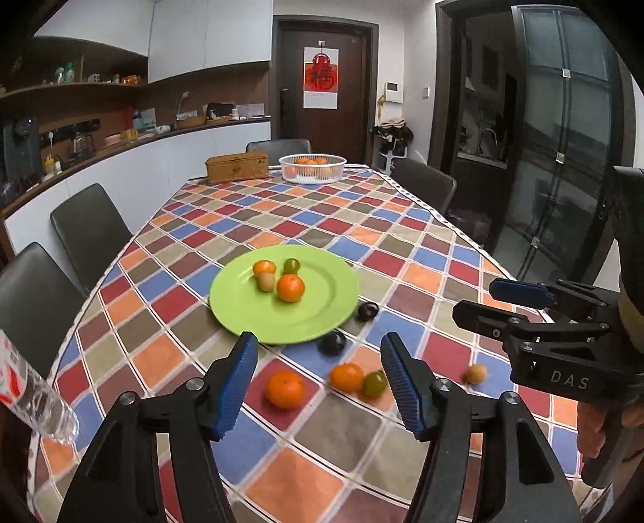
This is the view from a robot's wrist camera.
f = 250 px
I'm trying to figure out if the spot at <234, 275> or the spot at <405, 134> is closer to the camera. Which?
The spot at <234, 275>
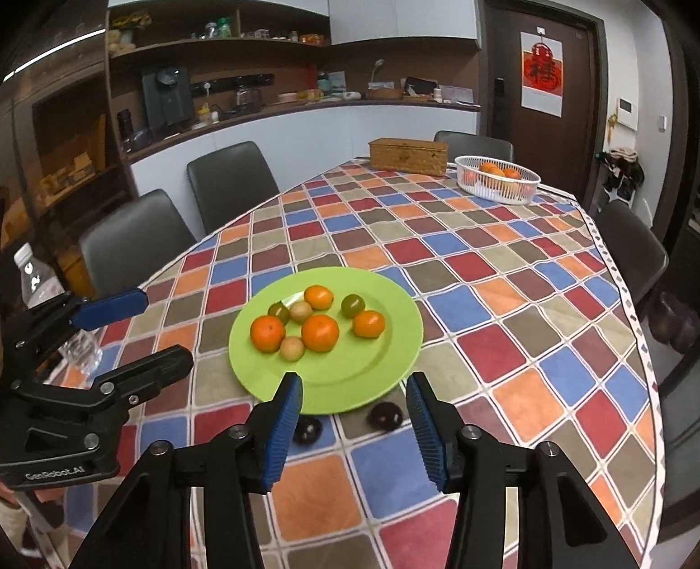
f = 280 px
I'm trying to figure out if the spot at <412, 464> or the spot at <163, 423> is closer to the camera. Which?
The spot at <412, 464>
